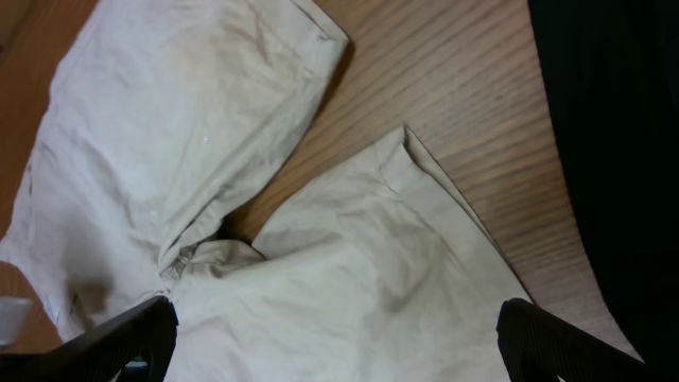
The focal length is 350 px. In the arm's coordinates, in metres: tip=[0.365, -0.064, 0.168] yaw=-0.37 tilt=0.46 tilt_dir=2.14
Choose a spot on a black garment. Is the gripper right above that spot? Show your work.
Black garment: pixel (607, 40)
Where the gripper would land: (424, 200)
Error right in the image ≈ 0.100 m
Error up in the image ≈ 0.103 m
Image right, in the arm's axes = (cos(yaw), sin(yaw)) = (cos(-0.37), sin(-0.37)) = (0.932, -0.362)
Image up, in the arm's axes = (-sin(yaw), cos(yaw)) = (0.362, 0.932)
Move = error right × image right + error up × image up = 0.100 × (0.932, -0.362) + 0.103 × (0.362, 0.932) = (0.130, 0.060) m
Goal = tip + move = (0.365, -0.064) + (0.130, 0.060) = (0.495, -0.004) m
Length of the move = √(0.130² + 0.060²) = 0.143 m
Lined up (within 0.02 m)? 0.143 ≥ 0.02, so no
